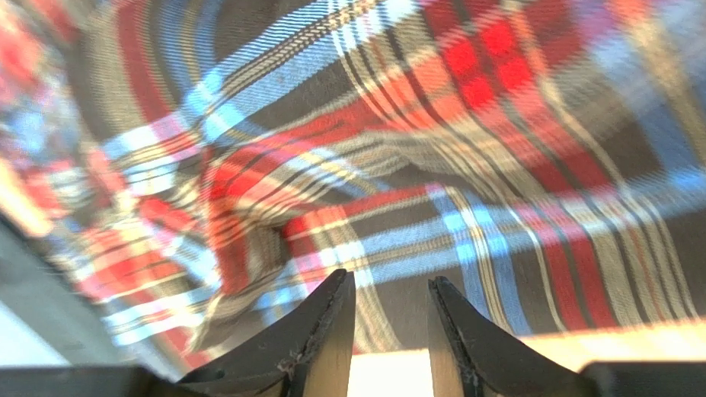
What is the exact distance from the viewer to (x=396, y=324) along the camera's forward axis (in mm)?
214

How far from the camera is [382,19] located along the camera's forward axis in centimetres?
14.9

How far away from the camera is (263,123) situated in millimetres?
184

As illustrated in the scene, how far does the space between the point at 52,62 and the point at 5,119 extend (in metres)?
0.080

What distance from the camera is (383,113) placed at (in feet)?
0.540

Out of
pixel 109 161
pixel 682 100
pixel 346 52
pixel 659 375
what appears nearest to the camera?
pixel 659 375

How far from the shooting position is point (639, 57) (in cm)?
12.9

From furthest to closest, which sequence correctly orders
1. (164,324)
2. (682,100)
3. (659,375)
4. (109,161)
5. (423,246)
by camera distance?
(164,324) → (109,161) → (423,246) → (682,100) → (659,375)

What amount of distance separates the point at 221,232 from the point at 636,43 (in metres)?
0.172

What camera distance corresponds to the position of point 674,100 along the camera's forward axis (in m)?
0.131

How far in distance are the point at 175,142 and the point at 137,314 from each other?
0.438ft

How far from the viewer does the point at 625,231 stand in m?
0.148

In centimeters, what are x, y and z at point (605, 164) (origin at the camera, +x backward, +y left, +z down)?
(-14.6, -7.8, -1.1)

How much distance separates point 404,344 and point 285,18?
0.464 ft

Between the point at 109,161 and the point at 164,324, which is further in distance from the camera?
the point at 164,324

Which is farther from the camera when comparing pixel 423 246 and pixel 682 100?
pixel 423 246

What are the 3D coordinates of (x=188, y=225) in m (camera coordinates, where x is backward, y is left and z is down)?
(-0.234, 0.076, 0.013)

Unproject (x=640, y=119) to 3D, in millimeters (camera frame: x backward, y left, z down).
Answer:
(-136, -83, -23)

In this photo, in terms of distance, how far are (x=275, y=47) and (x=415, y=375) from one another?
169mm

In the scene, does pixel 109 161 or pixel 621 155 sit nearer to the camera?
pixel 621 155

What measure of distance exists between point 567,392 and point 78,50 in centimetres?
24.3

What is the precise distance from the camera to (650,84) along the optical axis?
13.1 cm

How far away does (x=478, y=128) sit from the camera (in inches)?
6.02
